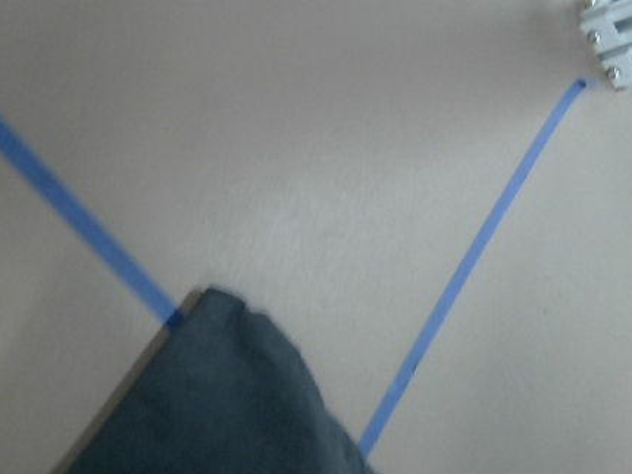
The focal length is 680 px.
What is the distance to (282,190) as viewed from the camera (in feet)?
1.127

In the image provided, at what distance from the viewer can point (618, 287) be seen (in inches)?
20.20

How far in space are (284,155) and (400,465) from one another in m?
0.176

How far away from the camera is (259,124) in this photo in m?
0.340

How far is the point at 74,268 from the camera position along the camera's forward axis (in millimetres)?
276

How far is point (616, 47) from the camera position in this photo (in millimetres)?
513

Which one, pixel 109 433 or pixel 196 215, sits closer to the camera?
pixel 109 433

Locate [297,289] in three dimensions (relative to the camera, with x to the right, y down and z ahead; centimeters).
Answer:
(-0.9, 2.6, 34.2)

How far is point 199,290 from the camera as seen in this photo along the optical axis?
30.8 centimetres

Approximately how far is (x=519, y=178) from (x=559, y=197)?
43 millimetres

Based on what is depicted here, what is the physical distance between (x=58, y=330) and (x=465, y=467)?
0.247 metres

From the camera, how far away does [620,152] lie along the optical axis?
540 mm

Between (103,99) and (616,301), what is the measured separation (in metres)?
0.393

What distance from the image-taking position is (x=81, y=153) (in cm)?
28.4

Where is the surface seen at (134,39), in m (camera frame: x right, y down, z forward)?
(-0.082, -0.089, 0.306)

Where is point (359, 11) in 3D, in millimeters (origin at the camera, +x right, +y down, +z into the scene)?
(24, -127, 391)

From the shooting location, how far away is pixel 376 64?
15.50 inches

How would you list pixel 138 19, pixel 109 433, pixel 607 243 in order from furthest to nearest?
pixel 607 243
pixel 138 19
pixel 109 433

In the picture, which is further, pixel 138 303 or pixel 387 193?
pixel 387 193

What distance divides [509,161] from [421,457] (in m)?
0.199

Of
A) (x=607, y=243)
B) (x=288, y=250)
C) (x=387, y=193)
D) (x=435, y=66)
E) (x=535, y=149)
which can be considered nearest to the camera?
(x=288, y=250)

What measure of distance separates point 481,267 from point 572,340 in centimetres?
10.0

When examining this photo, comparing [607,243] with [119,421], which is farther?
[607,243]
